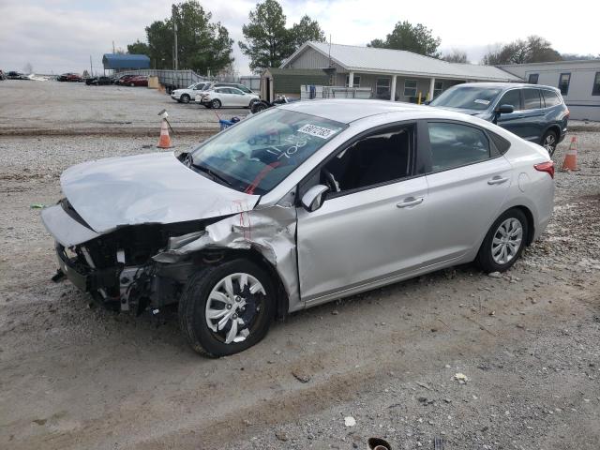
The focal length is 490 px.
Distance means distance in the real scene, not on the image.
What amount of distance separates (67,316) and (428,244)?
9.79 feet

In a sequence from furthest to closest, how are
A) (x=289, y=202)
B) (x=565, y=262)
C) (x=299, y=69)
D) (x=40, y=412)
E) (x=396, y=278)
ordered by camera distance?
(x=299, y=69), (x=565, y=262), (x=396, y=278), (x=289, y=202), (x=40, y=412)

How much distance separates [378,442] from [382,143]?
7.64ft

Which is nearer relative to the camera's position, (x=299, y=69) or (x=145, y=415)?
(x=145, y=415)

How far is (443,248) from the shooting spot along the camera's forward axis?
431 centimetres

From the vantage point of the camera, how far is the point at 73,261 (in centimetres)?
342

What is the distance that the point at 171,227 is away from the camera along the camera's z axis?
10.5 ft

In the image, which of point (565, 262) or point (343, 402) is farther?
point (565, 262)

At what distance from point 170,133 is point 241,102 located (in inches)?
631

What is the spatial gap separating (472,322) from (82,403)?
296 centimetres

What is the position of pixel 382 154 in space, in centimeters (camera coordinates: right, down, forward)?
(69, -59, 409)

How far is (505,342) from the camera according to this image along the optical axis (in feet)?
12.4

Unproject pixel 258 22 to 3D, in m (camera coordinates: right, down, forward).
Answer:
(-5.21, -25.22, 61.44)

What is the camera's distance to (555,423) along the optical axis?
9.57ft

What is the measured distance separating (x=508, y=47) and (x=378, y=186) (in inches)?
3271

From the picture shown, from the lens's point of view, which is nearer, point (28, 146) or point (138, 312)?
point (138, 312)

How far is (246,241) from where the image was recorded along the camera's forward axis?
3266 mm

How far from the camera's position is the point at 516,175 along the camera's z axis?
470 cm

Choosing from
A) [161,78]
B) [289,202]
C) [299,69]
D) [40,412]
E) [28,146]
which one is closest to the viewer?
[40,412]

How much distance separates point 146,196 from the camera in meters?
3.33

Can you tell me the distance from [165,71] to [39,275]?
201 feet

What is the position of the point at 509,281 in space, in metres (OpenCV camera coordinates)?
(2.06, 0.56, 4.84)

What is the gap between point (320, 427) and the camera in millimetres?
2824
